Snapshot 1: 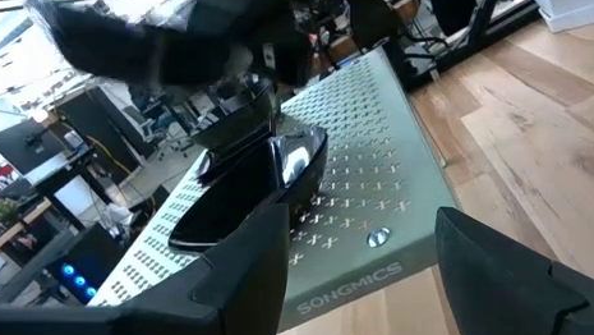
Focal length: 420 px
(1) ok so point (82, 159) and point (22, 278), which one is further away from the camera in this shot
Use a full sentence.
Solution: As for point (82, 159) and point (22, 278), the farther away is point (82, 159).
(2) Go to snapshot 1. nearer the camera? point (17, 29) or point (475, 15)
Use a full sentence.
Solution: Point (17, 29) and point (475, 15) differ in depth, and the closer of them is point (475, 15).
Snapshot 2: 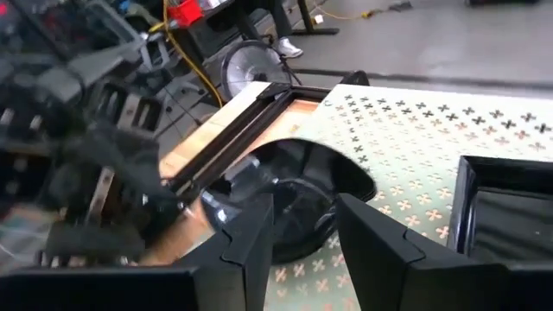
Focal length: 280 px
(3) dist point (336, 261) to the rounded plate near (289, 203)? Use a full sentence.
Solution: The distance separating point (336, 261) and the rounded plate near (289, 203) is roughly 0.04 meters.
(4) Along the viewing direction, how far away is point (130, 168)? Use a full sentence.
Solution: Point (130, 168) is at a depth of 0.21 meters.
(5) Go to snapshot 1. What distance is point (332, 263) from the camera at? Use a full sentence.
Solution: Point (332, 263) appears at a camera distance of 0.17 meters.
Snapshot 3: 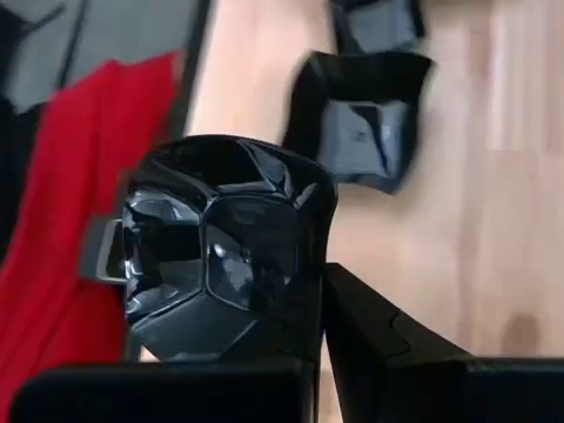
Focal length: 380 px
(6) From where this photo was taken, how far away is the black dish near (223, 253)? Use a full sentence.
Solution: The black dish near (223, 253) has a depth from the camera of 0.12 meters.
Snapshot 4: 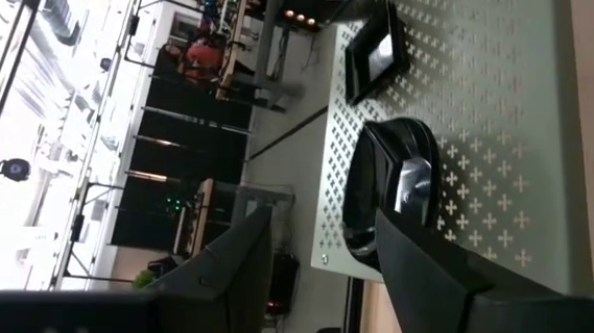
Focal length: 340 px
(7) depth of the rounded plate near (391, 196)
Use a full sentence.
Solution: Looking through the camera, the rounded plate near (391, 196) is about 0.20 meters away.
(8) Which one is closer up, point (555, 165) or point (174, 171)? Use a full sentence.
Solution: Between point (555, 165) and point (174, 171), the one that comes first in depth is point (555, 165).
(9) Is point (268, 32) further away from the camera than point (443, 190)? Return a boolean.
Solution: true
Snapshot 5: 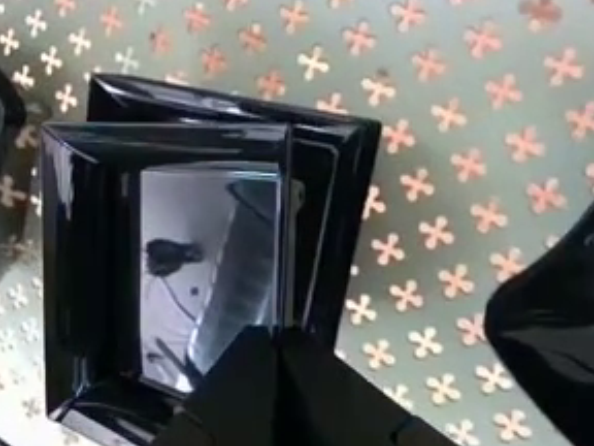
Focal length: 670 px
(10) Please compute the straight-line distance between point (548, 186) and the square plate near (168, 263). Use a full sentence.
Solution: Taking depth into account, point (548, 186) and the square plate near (168, 263) are 0.08 meters apart.
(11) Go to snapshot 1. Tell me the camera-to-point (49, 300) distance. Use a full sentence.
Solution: Point (49, 300) lies at roughly 3.26 meters from the camera.
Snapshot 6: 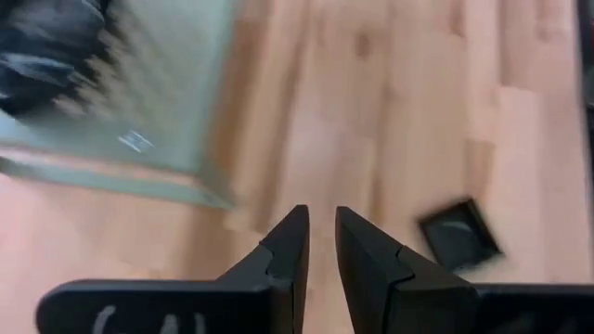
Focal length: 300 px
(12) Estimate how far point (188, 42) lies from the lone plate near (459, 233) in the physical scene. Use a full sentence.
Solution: The vector from the lone plate near (459, 233) to point (188, 42) has a length of 0.36 meters.
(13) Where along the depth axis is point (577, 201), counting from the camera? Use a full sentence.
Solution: Seen from the camera, point (577, 201) lies at a depth of 0.31 meters.
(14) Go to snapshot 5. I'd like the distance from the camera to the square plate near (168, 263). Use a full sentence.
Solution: The z-distance from the camera to the square plate near (168, 263) is 0.13 meters.
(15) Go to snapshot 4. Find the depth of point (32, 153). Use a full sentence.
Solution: Point (32, 153) has a depth from the camera of 3.37 meters.
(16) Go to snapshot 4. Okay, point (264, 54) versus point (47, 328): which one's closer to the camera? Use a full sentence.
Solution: Between point (264, 54) and point (47, 328), the one that comes first in depth is point (47, 328).
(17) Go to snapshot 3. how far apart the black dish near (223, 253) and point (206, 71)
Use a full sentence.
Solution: Measured point to point, the black dish near (223, 253) and point (206, 71) are 0.25 meters apart.
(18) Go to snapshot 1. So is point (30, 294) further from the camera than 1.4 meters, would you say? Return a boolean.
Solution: true
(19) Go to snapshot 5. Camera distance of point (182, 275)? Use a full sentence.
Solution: The camera is separated from point (182, 275) by 0.13 meters.
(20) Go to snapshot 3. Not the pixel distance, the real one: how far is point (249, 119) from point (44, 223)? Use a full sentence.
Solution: The distance from point (249, 119) to point (44, 223) is 0.39 meters.
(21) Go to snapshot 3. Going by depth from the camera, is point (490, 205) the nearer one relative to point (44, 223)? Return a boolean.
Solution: true
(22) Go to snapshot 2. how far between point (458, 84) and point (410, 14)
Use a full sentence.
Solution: The vector from point (458, 84) to point (410, 14) has a length of 1.29 meters.
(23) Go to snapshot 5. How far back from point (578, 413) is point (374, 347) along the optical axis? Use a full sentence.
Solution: From the viewpoint, point (374, 347) is farther than point (578, 413) by approximately 0.04 meters.
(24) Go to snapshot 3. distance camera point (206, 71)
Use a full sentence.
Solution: Seen from the camera, point (206, 71) lies at a depth of 0.33 meters.
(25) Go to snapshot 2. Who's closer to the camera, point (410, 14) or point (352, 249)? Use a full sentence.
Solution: Between point (410, 14) and point (352, 249), the one closer to the camera is point (352, 249).
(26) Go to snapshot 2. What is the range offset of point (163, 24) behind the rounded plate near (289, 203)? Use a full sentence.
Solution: Taking the rounded plate near (289, 203) as the reference, point (163, 24) is farther away by 2.12 meters.
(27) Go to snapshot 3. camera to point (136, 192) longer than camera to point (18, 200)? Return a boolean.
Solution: false
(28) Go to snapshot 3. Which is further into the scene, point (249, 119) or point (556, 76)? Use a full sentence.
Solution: Comparing point (249, 119) with point (556, 76), the object at greater depth is point (249, 119).
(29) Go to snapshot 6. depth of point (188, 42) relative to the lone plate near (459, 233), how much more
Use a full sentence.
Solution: From the camera, point (188, 42) is more distant than the lone plate near (459, 233) by 0.06 meters.
